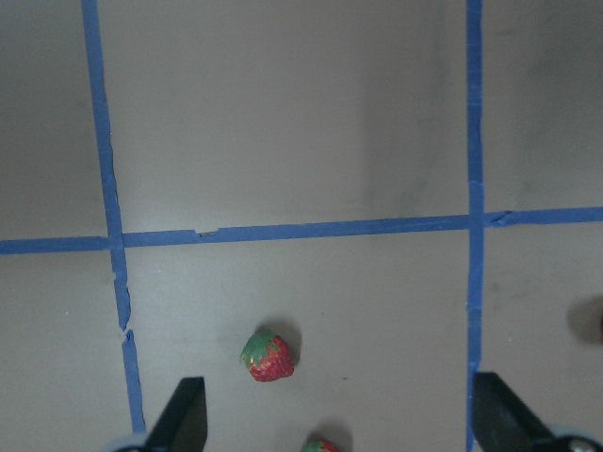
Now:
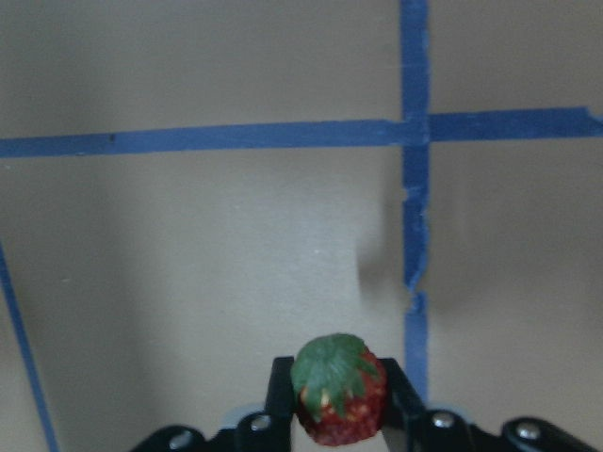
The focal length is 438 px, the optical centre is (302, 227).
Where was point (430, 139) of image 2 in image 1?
[123, 246]
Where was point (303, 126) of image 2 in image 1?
[53, 240]
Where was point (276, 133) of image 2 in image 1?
[36, 244]
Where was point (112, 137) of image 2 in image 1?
out of view
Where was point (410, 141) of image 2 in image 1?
[113, 247]
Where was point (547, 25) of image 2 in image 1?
[170, 193]
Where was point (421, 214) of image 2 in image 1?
[125, 286]
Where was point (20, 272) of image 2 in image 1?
out of view
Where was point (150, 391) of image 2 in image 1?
out of view
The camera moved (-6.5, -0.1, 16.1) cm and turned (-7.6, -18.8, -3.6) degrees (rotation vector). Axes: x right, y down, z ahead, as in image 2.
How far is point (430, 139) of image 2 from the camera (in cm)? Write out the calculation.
In image 1: (123, 246)
Lens distortion: small
Corrected for the turn = (123, 246) rotated by (7.6, 18.8, 3.6) degrees = (276, 182)
Disparity in x = 276 - 430 = -154 px
Pixels from centre = 276 - 302 = -26 px
Depth = (focal length × move right - pixels from centre × move ahead) / disparity = (438 × (-6.5) - (-26) × 16.1) / (-154) = (-2847 - (-418.6)) / (-154) = -2428.4 / (-154) = 15.8 cm
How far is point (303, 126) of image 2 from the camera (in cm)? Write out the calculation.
In image 1: (53, 240)
Lens distortion: small
Corrected for the turn = (53, 240) rotated by (7.6, 18.8, 3.6) degrees = (219, 173)
Disparity in x = 219 - 303 = -84 px
Pixels from centre = 219 - 302 = -83 px
Depth = (focal length × move right - pixels from centre × move ahead) / disparity = (438 × (-6.5) - (-83) × 16.1) / (-84) = (-2847 - (-1336.3)) / (-84) = -1510.7 / (-84) = 18.0 cm
